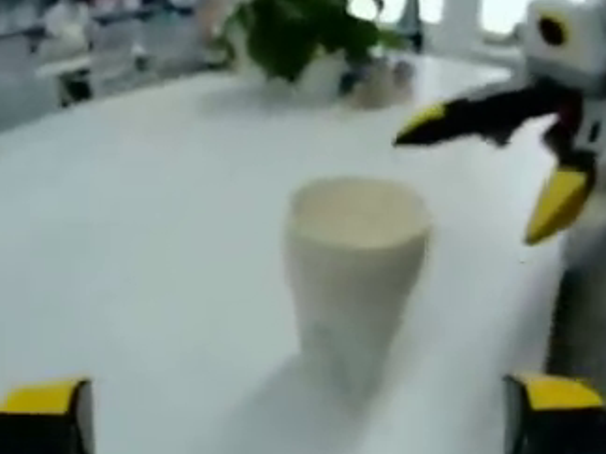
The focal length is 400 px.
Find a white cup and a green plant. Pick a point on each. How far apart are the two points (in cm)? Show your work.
White cup: at (356, 238), depth ≈ 17.4 cm
Green plant: at (290, 23), depth ≈ 71.6 cm
Difference across the image ≈ 38.2 cm
Depth difference = 71.6 - 17.4 = 54.2 cm
Total distance = sqrt(difference across the image^2 + depth difference^2) = sqrt(38.2^2 + 54.2^2) = 66.3 cm
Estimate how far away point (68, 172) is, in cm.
55.6
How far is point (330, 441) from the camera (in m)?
0.192
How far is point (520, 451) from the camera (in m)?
0.069
